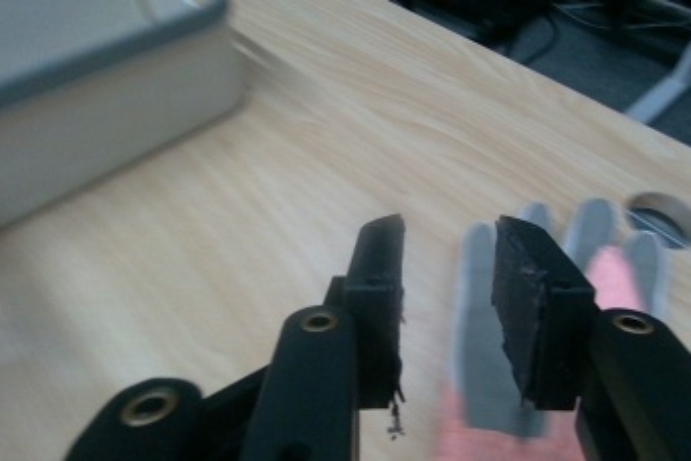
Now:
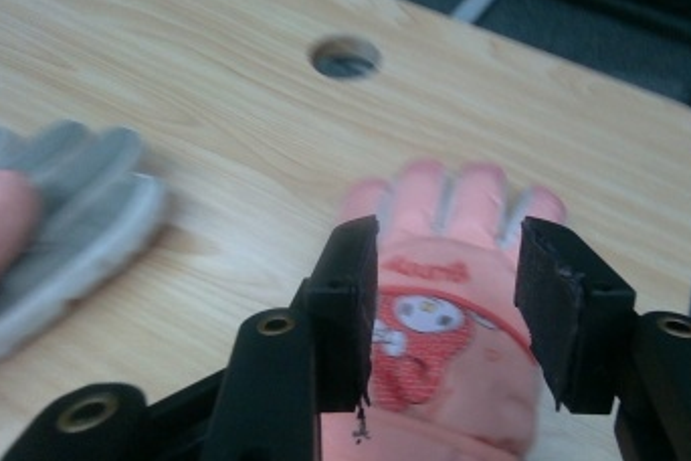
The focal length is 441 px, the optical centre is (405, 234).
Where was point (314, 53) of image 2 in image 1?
[626, 208]
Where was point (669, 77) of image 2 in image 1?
out of view
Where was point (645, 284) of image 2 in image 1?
out of view
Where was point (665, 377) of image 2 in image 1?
on the gripper
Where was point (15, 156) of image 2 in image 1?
hidden
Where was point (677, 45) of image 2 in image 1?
out of view
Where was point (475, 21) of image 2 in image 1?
[660, 114]
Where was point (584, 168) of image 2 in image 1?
out of view
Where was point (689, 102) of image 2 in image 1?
out of view
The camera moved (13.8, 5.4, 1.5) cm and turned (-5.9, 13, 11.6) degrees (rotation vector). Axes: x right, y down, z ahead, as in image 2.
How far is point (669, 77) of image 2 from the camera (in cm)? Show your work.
In image 1: out of view, so can't triangulate
Depth ≈ 132.1 cm
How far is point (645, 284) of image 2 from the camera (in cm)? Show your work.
In image 1: out of view, so can't triangulate
Depth ≈ 23.1 cm
